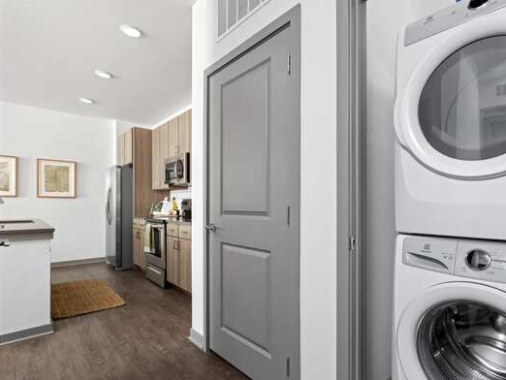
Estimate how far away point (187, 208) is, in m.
4.332
